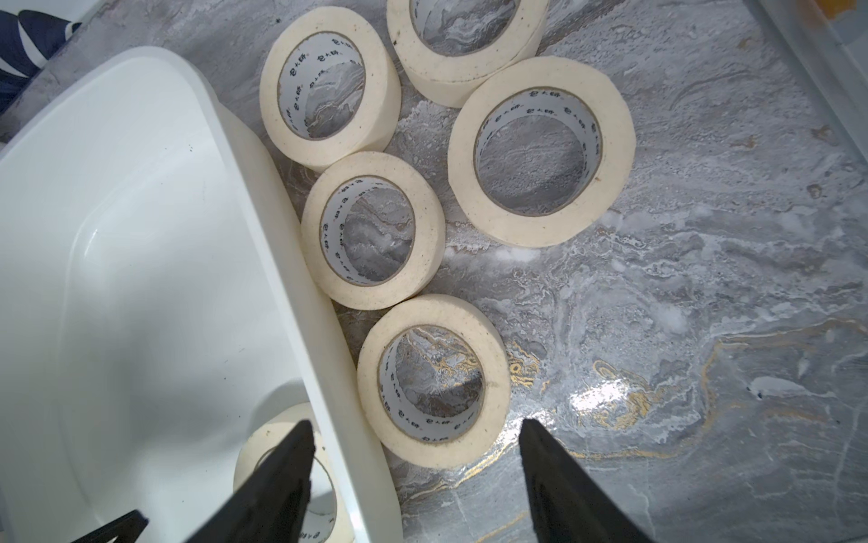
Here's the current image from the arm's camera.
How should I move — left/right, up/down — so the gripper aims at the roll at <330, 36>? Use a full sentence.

In the wrist camera view, aligning the jaws with the roll at <330, 36> takes a move of 0.076m left and 0.133m up.

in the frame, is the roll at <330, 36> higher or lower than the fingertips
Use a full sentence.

The roll at <330, 36> is higher in the frame.

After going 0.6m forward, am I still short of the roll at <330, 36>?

no

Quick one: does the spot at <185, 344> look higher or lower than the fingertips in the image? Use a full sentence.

The spot at <185, 344> is higher in the image.

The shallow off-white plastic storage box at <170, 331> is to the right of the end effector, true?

no

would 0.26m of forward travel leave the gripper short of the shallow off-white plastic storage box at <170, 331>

no

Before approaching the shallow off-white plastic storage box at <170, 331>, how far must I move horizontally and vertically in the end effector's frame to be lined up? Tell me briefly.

Shift 0.268m left and 0.114m down.

